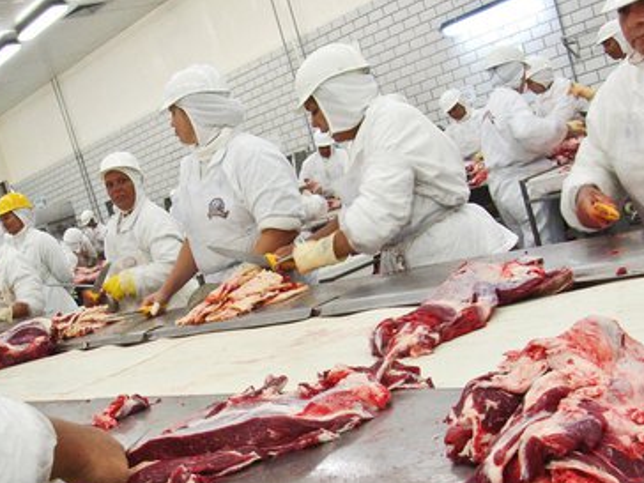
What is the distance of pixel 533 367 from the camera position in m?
1.61

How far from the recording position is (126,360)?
3.79 m

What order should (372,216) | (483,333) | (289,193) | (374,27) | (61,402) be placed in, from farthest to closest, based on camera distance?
1. (374,27)
2. (289,193)
3. (372,216)
4. (61,402)
5. (483,333)

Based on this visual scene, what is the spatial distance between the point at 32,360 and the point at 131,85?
1079 centimetres

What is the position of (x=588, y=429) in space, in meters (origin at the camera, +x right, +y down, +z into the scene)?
(0.43, 0.31, 1.30)

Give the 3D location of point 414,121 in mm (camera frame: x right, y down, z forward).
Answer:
(475, -620, 4084)

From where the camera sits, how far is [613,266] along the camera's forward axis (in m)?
2.73

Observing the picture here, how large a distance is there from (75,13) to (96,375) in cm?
986

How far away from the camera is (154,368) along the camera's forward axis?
3356 mm

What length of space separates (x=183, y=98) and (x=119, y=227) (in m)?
1.98

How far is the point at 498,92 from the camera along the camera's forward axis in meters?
8.27

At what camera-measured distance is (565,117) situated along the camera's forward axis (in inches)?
327

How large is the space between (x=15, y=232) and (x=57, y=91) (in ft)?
30.4

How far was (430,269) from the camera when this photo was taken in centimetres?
367

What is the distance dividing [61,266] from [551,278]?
6.19 meters

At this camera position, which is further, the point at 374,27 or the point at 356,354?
the point at 374,27

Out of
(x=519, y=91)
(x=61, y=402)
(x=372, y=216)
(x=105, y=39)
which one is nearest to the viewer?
(x=61, y=402)

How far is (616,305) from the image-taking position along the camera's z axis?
2380mm

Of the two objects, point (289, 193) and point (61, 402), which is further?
point (289, 193)

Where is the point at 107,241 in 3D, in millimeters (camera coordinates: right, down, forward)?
(-1899, 0, 6760)

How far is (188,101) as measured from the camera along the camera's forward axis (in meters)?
5.06

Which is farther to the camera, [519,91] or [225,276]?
[519,91]

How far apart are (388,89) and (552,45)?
2.43 meters
